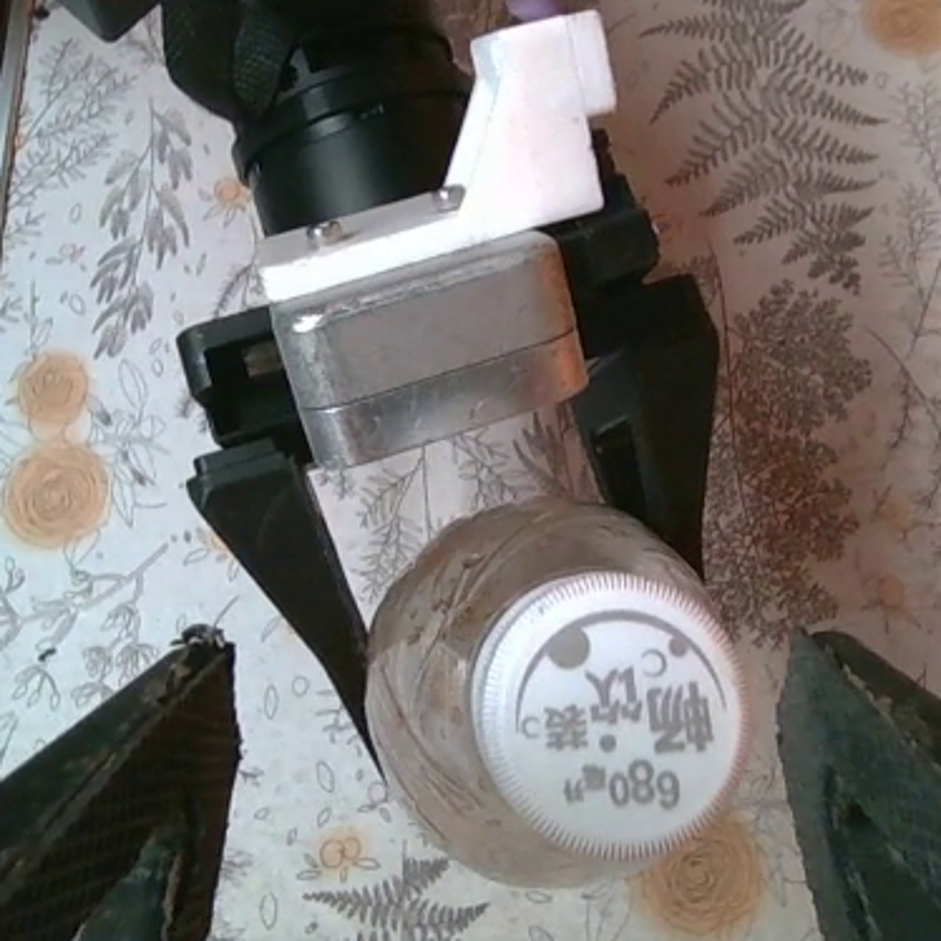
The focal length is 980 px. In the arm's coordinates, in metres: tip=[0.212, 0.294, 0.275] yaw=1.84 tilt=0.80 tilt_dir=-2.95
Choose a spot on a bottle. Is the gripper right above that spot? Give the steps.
Bottle: pixel (557, 710)
Spot straight below the gripper: (507, 684)
Error right in the picture ~ 0.006 m
Error up in the picture ~ -0.003 m
Picture right, in the arm's axes = (cos(yaw), sin(yaw)) = (cos(1.84), sin(1.84)) = (-0.266, 0.964)
Picture up, in the arm's axes = (-sin(yaw), cos(yaw)) = (-0.964, -0.266)
Move = error right * picture right + error up * picture up = 0.006 * (-0.266, 0.964) + (-0.003) * (-0.964, -0.266) = (0.001, 0.007) m
Goal = tip + move = (0.212, 0.294) + (0.001, 0.007) = (0.213, 0.301) m
Distance to move = sqrt(0.001**2 + 0.007**2) = 0.007 m
Lined up (within 0.02 m)? 0.007 < 0.02, so yes
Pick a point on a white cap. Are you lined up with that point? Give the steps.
White cap: pixel (607, 680)
Spot straight below the gripper: (507, 684)
Error right in the picture ~ 0.010 m
Error up in the picture ~ 0.000 m
Picture right, in the arm's axes = (cos(yaw), sin(yaw)) = (cos(1.84), sin(1.84)) = (-0.266, 0.964)
Picture up, in the arm's axes = (-sin(yaw), cos(yaw)) = (-0.964, -0.266)
Move = error right * picture right + error up * picture up = 0.010 * (-0.266, 0.964) + 0.000 * (-0.964, -0.266) = (-0.003, 0.010) m
Goal = tip + move = (0.212, 0.294) + (-0.003, 0.010) = (0.209, 0.304) m
Distance to move = sqrt((-0.003)**2 + 0.010**2) = 0.010 m
Lined up (within 0.02 m)? 0.010 < 0.02, so yes
